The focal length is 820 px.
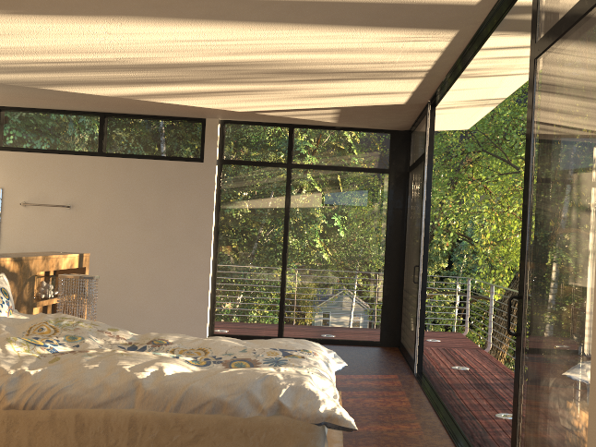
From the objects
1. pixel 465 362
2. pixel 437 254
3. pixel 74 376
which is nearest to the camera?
pixel 74 376

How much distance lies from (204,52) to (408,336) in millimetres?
4321

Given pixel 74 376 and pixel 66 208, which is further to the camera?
pixel 66 208

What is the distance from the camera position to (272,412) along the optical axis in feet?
10.9

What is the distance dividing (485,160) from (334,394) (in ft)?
37.3

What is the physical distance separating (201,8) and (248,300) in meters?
5.74

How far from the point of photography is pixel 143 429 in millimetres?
3330

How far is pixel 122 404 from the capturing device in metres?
3.37

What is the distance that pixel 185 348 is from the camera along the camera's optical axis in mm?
4362

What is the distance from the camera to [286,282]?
9342mm

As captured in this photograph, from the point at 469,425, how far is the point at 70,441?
287 cm

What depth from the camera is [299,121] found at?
8.47 m

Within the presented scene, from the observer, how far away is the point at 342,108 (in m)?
7.32

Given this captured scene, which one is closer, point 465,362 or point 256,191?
point 465,362

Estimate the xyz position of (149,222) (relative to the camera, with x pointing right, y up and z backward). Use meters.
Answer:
(-1.63, 0.01, -9.32)

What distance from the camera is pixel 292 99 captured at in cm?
662

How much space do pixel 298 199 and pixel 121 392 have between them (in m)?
6.08

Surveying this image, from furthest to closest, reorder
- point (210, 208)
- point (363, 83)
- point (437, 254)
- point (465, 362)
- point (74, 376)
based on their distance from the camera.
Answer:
1. point (437, 254)
2. point (210, 208)
3. point (465, 362)
4. point (363, 83)
5. point (74, 376)

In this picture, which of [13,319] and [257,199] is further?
[257,199]

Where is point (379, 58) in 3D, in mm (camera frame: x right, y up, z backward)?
(540, 1086, -5356)

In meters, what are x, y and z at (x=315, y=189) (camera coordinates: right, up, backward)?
(0.21, 0.38, -9.35)

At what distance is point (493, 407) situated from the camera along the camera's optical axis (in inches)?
234

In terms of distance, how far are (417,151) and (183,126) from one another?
9.11 ft
